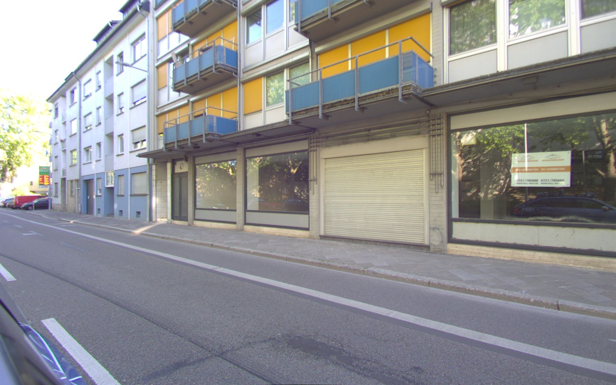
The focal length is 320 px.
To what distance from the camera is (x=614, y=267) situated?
5871mm

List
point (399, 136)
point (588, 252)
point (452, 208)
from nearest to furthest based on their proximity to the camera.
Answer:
point (588, 252) → point (452, 208) → point (399, 136)

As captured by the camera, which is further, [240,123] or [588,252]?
[240,123]

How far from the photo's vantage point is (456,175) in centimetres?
810

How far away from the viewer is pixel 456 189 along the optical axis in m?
7.99

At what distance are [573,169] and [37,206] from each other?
55627mm

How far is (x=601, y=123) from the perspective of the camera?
23.1 ft

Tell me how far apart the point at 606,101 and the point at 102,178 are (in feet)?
93.2

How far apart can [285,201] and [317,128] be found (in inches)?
416

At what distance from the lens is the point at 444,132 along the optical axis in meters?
7.77

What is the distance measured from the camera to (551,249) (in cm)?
652

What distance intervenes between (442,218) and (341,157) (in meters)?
3.51

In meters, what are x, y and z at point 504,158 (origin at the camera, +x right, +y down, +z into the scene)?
(8.22, -1.32, 13.09)

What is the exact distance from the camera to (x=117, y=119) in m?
22.6

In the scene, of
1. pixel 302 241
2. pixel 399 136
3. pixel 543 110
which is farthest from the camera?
pixel 302 241

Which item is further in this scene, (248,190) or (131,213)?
(131,213)

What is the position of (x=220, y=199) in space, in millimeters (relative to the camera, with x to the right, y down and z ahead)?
(-4385, 435, 16935)

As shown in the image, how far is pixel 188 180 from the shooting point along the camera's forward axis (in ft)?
52.6

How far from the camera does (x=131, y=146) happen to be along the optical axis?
21075mm

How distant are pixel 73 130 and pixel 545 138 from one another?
3670 centimetres

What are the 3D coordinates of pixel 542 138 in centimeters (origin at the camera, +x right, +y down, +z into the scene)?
(828, -177, 1109)

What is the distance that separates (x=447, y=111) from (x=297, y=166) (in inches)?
530

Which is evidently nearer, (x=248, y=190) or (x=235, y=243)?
(x=235, y=243)
